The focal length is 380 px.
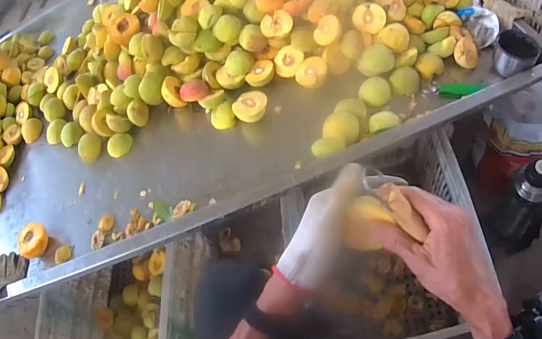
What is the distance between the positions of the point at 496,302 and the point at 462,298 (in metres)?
0.04

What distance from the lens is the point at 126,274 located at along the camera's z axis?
99.9 centimetres

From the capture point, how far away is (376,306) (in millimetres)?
829

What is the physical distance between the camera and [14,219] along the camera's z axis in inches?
28.56

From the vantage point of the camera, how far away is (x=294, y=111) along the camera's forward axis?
0.70 metres

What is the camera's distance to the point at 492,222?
32.03 inches

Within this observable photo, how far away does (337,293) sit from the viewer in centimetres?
85.6

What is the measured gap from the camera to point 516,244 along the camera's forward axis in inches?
32.05

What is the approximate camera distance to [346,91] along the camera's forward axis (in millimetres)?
686

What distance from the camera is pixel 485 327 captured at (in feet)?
0.93

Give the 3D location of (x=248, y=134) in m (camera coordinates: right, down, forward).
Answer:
(-0.043, -0.064, 0.712)

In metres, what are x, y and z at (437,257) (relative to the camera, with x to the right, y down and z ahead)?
(0.150, 0.085, 0.322)

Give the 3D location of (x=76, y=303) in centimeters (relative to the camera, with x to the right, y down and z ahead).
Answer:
(-52.3, 35.2, 86.3)
